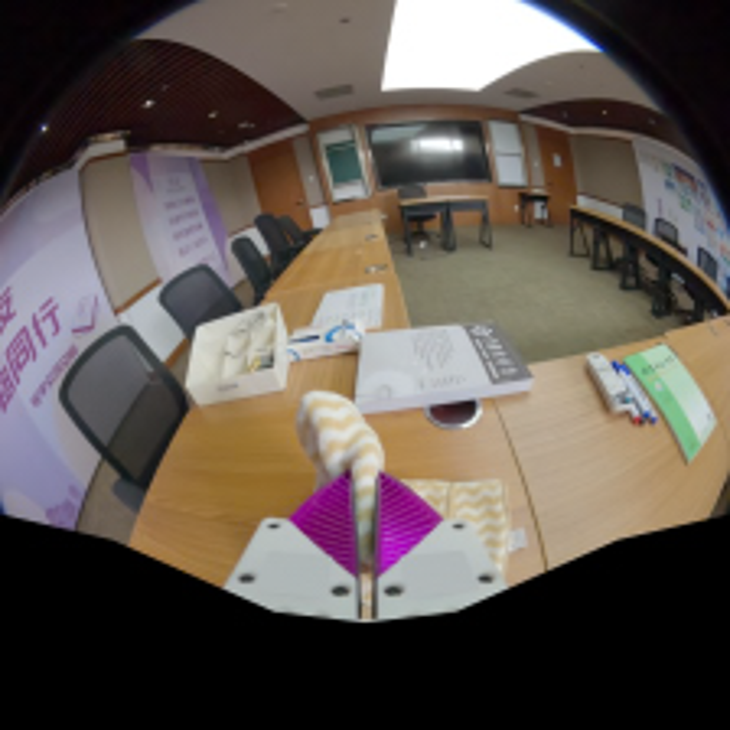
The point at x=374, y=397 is 26 millimeters above the table.
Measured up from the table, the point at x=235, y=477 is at 0 millimeters.
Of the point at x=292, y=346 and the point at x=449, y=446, the point at x=449, y=446 is lower.
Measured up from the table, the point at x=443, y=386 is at 27 millimeters.
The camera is 316 millimeters above the table.
